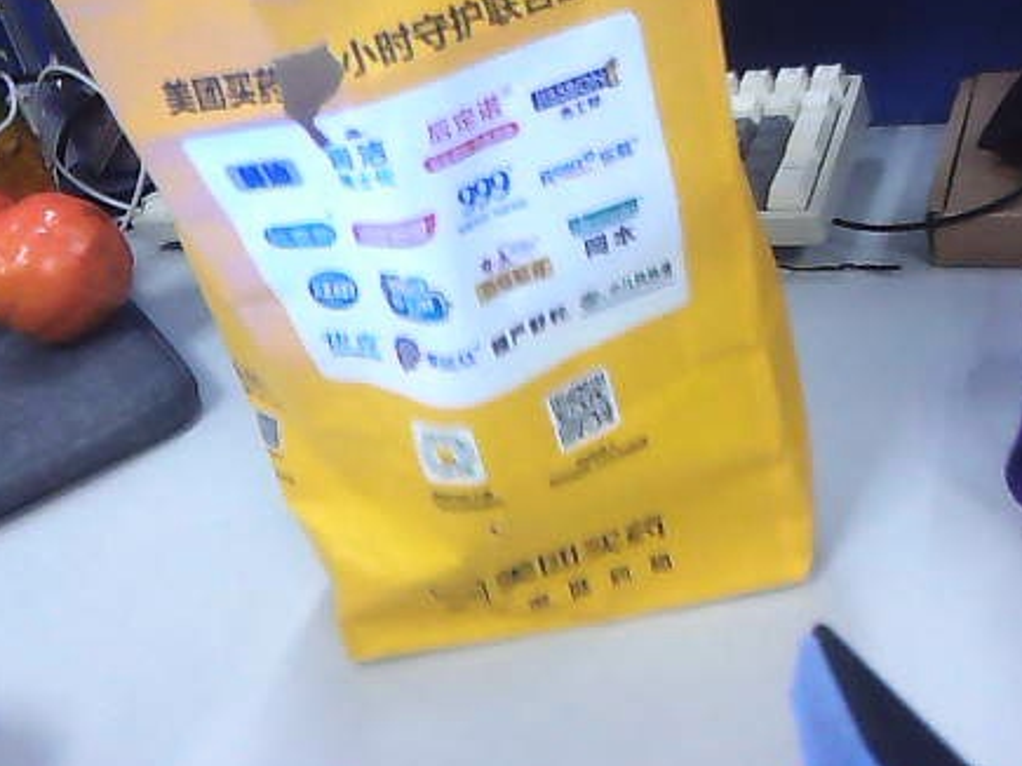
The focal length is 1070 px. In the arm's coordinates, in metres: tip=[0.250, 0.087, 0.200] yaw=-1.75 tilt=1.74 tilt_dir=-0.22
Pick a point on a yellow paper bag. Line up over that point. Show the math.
Yellow paper bag: pixel (454, 139)
Where the gripper would land: below the picture
Error right in the picture ≈ -0.002 m
Error up in the picture ≈ 0.161 m
Picture right, in the arm's axes = (cos(yaw), sin(yaw)) = (cos(-1.75), sin(-1.75)) = (-0.178, -0.984)
Picture up, in the arm's axes = (-sin(yaw), cos(yaw)) = (0.984, -0.178)
Move = error right * picture right + error up * picture up = -0.002 * (-0.178, -0.984) + 0.161 * (0.984, -0.178) = (0.159, -0.027) m
New position = tip + move = (0.250, 0.087) + (0.159, -0.027) = (0.409, 0.060) m
Distance to move = sqrt(0.159^2 + (-0.027)^2) = 0.161 m
Lined up already (within 0.02 m)? 0.161 >= 0.02, so no
